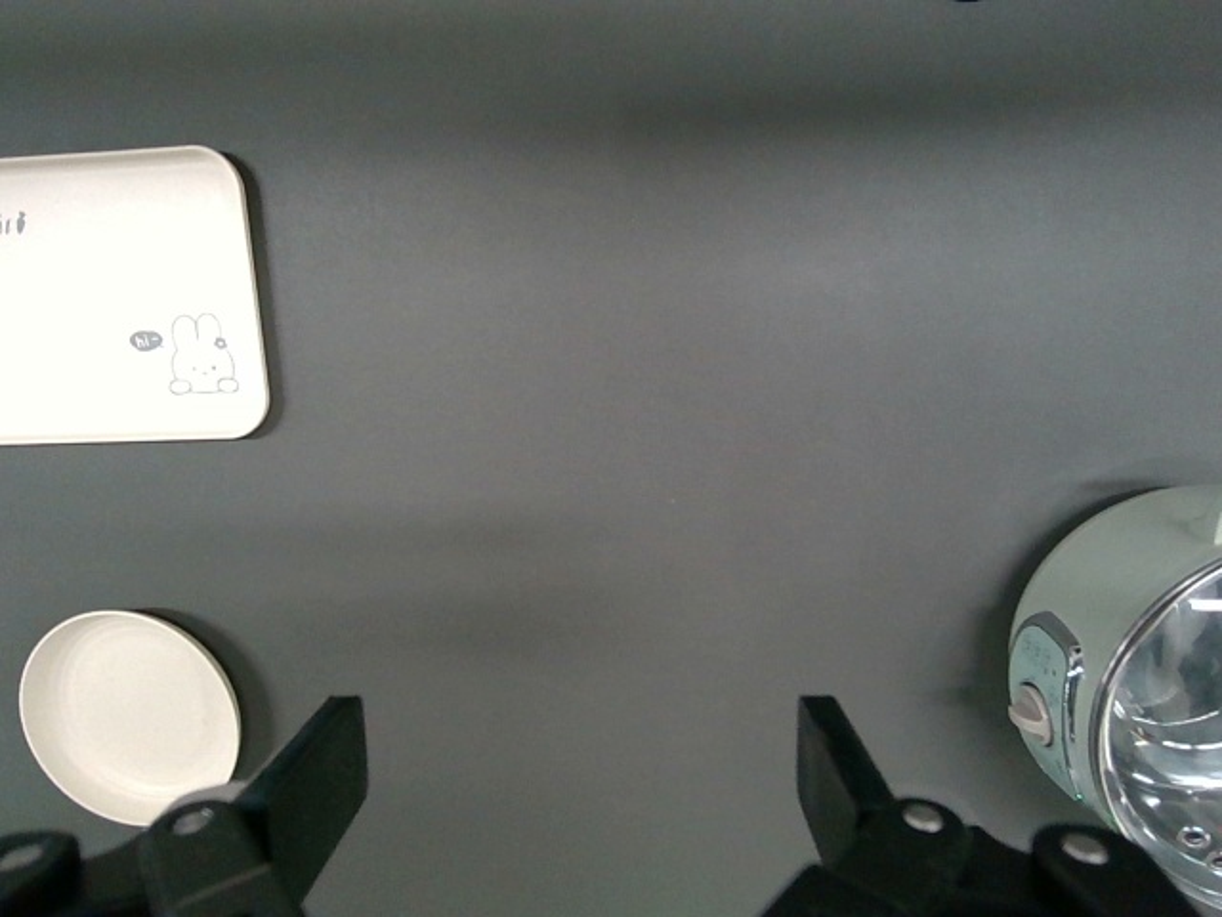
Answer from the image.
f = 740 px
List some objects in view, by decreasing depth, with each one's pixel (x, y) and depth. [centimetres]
1. white round plate: [128, 715]; 65.2 cm
2. white rectangular tray: [128, 297]; 58.4 cm
3. light green electric pot: [1116, 673]; 42.5 cm

